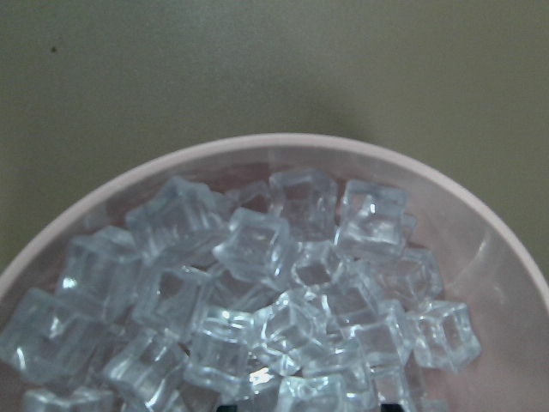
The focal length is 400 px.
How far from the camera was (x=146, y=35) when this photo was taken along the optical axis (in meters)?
0.198

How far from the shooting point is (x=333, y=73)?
213 millimetres

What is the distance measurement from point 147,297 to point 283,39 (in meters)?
0.146

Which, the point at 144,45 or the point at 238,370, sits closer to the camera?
the point at 238,370

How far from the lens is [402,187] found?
0.135 m

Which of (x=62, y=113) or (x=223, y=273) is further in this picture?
(x=62, y=113)

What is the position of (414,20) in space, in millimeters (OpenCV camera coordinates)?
(76, -101, 216)

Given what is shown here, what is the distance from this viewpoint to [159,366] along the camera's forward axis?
153mm

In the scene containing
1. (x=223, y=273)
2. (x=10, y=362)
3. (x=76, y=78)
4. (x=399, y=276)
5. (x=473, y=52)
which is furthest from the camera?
(x=473, y=52)

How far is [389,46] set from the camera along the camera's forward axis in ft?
0.708

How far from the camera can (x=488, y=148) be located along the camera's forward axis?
0.753ft

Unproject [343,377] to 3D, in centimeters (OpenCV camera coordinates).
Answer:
(2.8, 7.2, 16.5)

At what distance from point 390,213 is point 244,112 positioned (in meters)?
0.099

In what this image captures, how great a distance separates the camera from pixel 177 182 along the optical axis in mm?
125

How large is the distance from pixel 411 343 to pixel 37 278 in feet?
0.478

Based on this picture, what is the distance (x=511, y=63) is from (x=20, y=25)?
261mm

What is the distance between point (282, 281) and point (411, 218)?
55 millimetres

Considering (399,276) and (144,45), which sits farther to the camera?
(144,45)

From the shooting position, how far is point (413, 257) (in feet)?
0.552

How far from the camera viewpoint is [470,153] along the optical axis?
228mm

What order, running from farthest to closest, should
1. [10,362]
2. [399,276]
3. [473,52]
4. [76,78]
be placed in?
1. [473,52]
2. [76,78]
3. [399,276]
4. [10,362]

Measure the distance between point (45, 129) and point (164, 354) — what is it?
0.126 m

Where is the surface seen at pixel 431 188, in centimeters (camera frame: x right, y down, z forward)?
(5.0, -0.5, 12.7)
